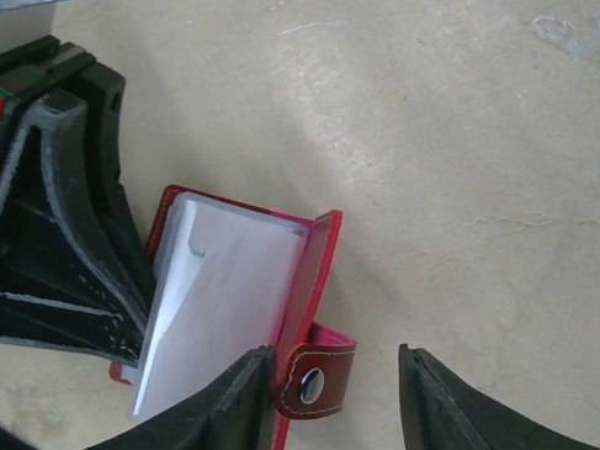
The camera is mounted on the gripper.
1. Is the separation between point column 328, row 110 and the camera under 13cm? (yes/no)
no
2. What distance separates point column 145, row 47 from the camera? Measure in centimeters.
30.8
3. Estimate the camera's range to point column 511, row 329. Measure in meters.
0.236
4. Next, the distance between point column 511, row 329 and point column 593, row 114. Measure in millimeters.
108
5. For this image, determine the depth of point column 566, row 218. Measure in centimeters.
23.7
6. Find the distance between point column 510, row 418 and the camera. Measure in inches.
3.4
